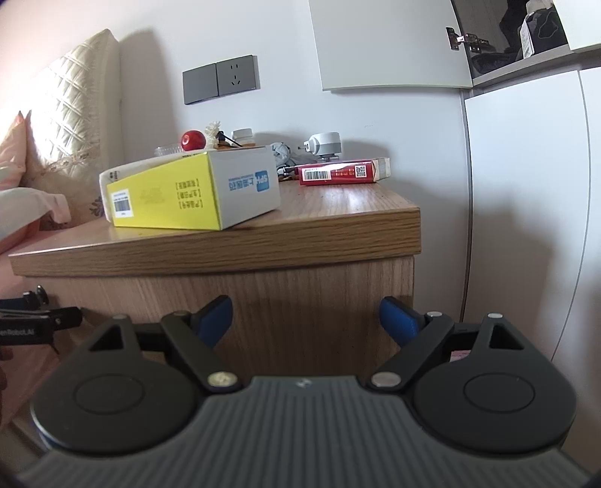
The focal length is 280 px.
Prompt: white wardrobe visible? Return a boolean.
Response: true

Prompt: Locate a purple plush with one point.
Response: no purple plush in this image

Prompt: Is there a red box in view? Return a boolean.
Response: true

Prompt: Could you check which is nearer to the camera, the spot at pixel x=438, y=413 or the red ball?
Response: spot at pixel x=438, y=413

